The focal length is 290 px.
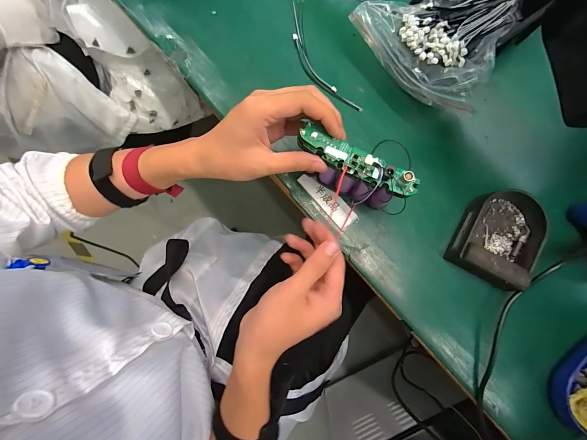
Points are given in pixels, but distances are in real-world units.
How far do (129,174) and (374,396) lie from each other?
2.855ft

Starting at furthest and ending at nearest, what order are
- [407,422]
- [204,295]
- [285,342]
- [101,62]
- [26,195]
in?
[407,422]
[101,62]
[204,295]
[26,195]
[285,342]

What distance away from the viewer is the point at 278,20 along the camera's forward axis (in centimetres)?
38.4

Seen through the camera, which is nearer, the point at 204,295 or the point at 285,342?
the point at 285,342

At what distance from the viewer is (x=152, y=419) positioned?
214mm

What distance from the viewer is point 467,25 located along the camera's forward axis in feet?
1.092

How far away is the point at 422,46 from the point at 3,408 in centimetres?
44.7

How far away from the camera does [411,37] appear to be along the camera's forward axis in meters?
0.309

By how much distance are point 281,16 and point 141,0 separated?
197mm

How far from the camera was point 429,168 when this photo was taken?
0.362m

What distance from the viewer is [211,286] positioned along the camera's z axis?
0.446 meters

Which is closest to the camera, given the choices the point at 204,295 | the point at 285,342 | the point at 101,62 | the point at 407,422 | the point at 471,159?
the point at 285,342

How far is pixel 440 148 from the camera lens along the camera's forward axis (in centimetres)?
36.5

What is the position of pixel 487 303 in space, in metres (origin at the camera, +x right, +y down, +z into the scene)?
(0.224, 0.097, 0.334)

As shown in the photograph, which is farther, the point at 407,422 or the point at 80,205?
the point at 407,422

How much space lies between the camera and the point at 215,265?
471mm

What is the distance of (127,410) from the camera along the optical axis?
0.216m

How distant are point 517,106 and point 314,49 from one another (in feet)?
0.898

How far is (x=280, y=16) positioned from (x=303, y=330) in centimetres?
39.1

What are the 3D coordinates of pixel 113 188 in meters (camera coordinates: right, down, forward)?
(-0.196, -0.035, 0.315)

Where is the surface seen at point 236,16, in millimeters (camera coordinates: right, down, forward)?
(-77, -276, 392)

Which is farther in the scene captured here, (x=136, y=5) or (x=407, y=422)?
(x=407, y=422)

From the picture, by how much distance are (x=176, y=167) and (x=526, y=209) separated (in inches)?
15.46
